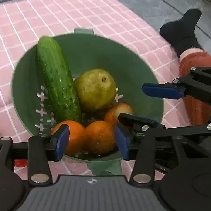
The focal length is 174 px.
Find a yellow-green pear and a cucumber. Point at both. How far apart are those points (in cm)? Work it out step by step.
Yellow-green pear: at (95, 89), depth ~ 22.8 cm
Cucumber: at (57, 80), depth ~ 21.7 cm
Difference across the image ~ 5.0 cm
Depth difference = 22.8 - 21.7 = 1.1 cm
Straight-line distance = sqrt(difference across the image**2 + depth difference**2) = sqrt(5.0**2 + 1.1**2) = 5.1 cm
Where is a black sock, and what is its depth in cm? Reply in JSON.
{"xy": [186, 33], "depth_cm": 40.8}
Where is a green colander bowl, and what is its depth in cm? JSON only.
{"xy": [137, 70], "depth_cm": 26.4}
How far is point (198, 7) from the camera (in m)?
2.310
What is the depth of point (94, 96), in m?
0.230
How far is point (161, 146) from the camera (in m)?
0.094
